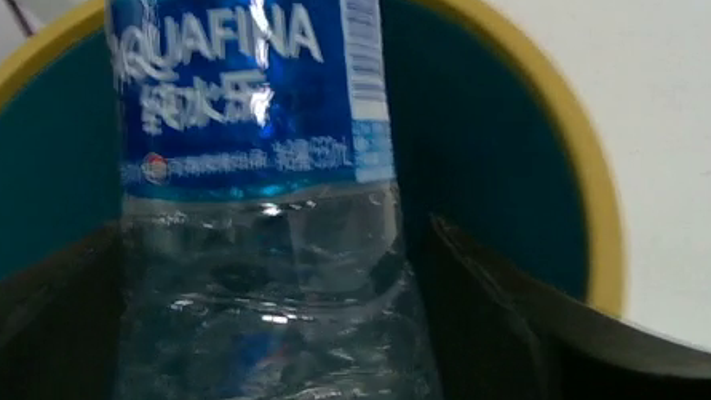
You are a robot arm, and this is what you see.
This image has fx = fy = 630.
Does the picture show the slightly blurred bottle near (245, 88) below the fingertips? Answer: No
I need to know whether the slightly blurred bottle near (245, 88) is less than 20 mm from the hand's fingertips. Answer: No
